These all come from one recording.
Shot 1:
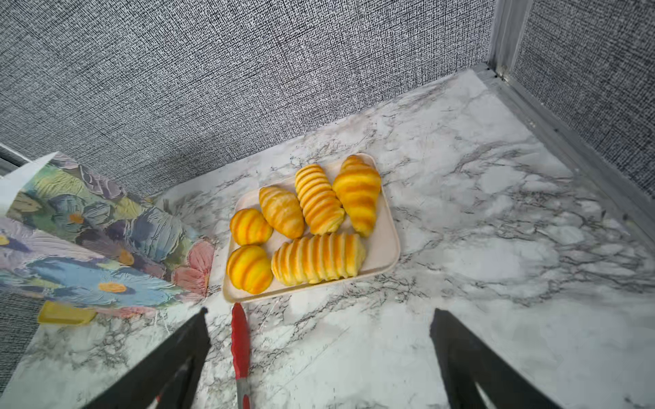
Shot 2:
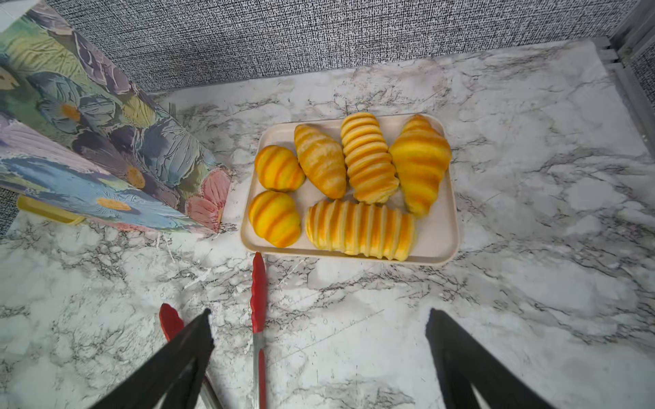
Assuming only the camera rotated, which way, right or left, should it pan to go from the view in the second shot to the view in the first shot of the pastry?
right
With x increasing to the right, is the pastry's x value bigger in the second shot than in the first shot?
yes
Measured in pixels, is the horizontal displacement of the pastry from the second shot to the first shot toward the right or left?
left
